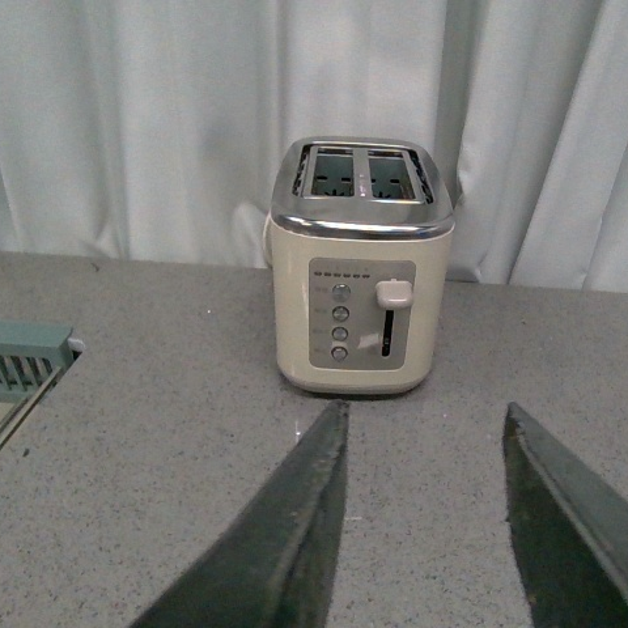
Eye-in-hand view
fingertips to the cream toaster at pixel <360, 223>, forward component along the approach axis only? Reply in plain English.
Answer: Looks like 302 millimetres.
For alignment with the cream toaster at pixel <360, 223>, would you move the gripper left or right? Reply in plain English.
Answer: Left, that's it.
